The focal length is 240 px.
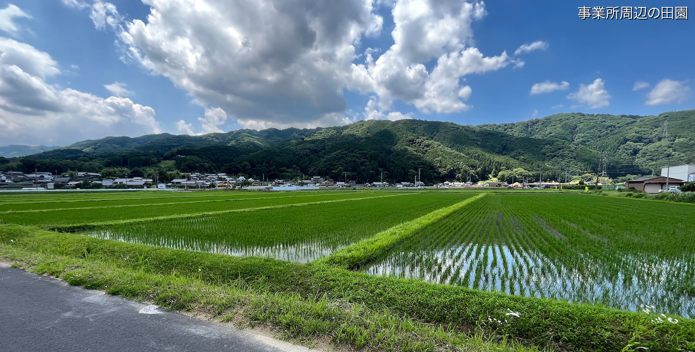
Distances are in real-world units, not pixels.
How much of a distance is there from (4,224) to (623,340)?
1887 cm

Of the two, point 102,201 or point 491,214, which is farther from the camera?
point 102,201

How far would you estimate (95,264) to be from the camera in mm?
5270

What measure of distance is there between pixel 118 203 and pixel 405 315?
30278mm

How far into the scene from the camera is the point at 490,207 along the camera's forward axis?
861 inches

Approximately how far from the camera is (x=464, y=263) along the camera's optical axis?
6.67 m

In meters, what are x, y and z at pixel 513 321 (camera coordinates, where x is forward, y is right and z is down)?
(3.28, 2.24, 1.96)

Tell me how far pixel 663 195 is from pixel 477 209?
28.6 metres

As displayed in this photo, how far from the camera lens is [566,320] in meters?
3.23

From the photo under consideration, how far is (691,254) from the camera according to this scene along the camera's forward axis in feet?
23.9

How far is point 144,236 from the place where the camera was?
376 inches

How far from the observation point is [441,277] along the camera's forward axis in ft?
18.5

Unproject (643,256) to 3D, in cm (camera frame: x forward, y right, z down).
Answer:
(707, 860, 235)

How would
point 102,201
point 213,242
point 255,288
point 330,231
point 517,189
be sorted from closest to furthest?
point 255,288 → point 213,242 → point 330,231 → point 102,201 → point 517,189

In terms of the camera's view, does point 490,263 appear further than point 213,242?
No

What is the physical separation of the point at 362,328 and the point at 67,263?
6670 millimetres

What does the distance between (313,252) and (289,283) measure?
2.99 metres

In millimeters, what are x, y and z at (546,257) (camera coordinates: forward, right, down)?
(7125, 5825, 2400)

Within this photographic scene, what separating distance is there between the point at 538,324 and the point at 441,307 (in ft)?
3.96

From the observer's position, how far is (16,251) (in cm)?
638

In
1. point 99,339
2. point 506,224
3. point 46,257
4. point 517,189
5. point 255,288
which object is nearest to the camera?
point 99,339

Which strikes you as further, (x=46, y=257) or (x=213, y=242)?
(x=213, y=242)

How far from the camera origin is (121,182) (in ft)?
244
